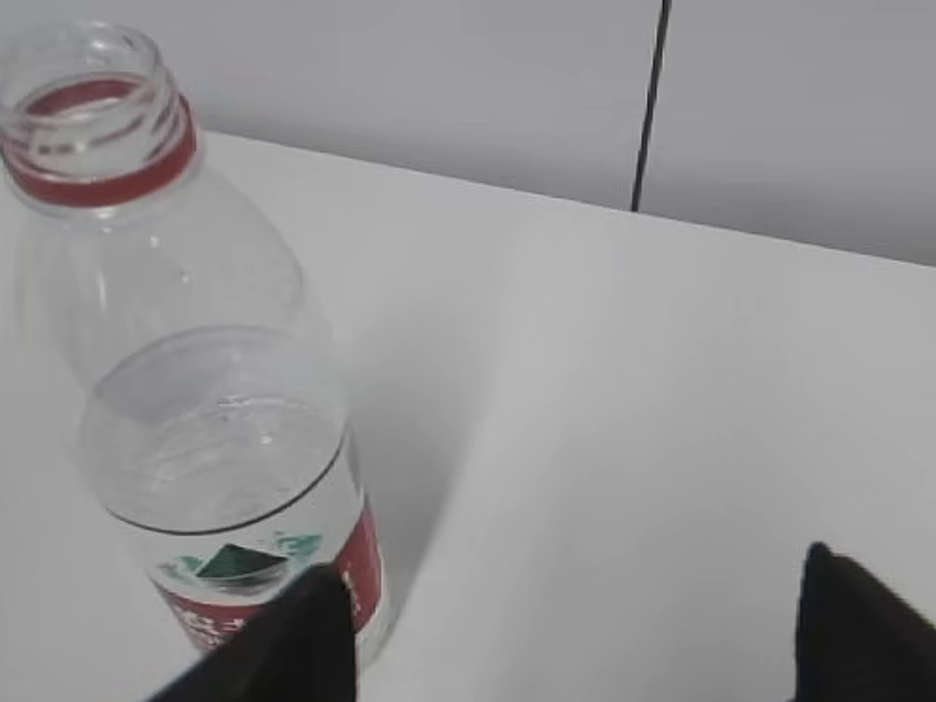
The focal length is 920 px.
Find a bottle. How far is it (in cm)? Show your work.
Position in the image: (197, 376)
Endpoints: (81, 386), (312, 304)
Size in pixels = sqrt((312 - 81)**2 + (386 - 304)**2) = 245 px
Actual size ~ 5.1 cm
Distance = focal length * actual size / size in pixels = 920 * 5.1 / 245 = 19.2 cm
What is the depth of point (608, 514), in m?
0.373
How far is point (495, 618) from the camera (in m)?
0.344
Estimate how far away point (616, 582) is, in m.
0.355
